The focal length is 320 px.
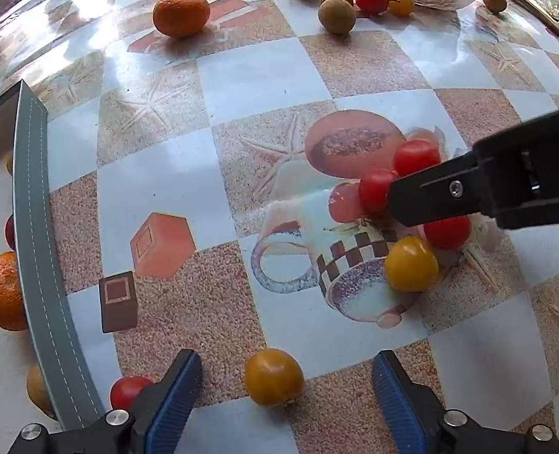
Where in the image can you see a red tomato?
[128,392]

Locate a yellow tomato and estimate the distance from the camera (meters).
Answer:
(274, 376), 0.098 meters

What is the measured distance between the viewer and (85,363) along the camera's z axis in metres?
0.11

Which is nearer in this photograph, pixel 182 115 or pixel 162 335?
pixel 162 335

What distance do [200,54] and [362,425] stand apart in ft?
0.72

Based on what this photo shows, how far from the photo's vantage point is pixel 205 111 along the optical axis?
159mm

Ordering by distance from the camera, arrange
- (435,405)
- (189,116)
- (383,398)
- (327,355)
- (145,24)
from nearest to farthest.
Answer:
(435,405), (383,398), (327,355), (189,116), (145,24)

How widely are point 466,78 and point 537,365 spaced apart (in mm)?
180

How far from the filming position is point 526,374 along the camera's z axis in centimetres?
10.6

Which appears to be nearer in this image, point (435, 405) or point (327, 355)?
point (435, 405)

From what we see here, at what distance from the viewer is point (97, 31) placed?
203 mm

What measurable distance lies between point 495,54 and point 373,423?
274mm

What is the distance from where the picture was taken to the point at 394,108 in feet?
0.52

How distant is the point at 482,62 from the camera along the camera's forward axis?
7.06 inches

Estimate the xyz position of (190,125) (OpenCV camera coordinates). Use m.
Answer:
(-0.046, -0.054, 0.156)

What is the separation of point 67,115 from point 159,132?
8.3 centimetres

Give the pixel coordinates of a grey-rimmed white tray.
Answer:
(32,209)

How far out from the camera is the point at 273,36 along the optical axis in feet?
0.60

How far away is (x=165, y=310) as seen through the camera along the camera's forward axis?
12.3cm

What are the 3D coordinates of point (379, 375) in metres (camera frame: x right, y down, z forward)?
(0.037, 0.053, 0.101)
